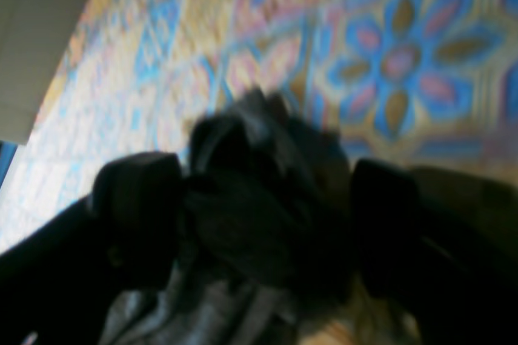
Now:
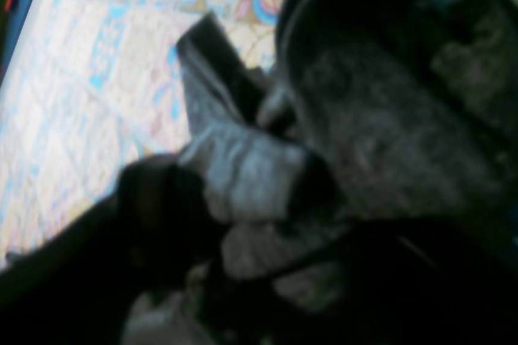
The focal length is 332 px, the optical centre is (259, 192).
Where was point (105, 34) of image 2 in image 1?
[67, 184]
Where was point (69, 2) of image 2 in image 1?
[40, 165]
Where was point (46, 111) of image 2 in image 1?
hidden
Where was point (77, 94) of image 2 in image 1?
hidden
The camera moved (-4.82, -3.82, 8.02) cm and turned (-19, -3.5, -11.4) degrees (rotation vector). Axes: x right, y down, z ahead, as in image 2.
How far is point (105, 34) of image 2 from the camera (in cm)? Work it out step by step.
In image 1: (67, 184)
Lens distortion: small
Corrected for the turn = (67, 184) rotated by (19, 3.5, 11.4) degrees = (95, 32)
Shift in x = 95 - 105 = -10 px
Pixels from centre = 95 - 259 = -164 px
Depth = (focal length · move right - pixels from centre · move ahead) / shift = (332 · (-4.82) - (-164) · 8.02) / (-10) = (-1600.24 - (-1315.28)) / (-10) = -284.96 / (-10) = 28.5 cm
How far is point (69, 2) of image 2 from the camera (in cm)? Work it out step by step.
In image 1: (40, 165)
Lens distortion: small
Corrected for the turn = (40, 165) rotated by (19, 3.5, 11.4) degrees = (68, 5)
Shift in y = 5 - 2 = 3 px, too small to triangulate
Estimated depth ≈ 38.3 cm
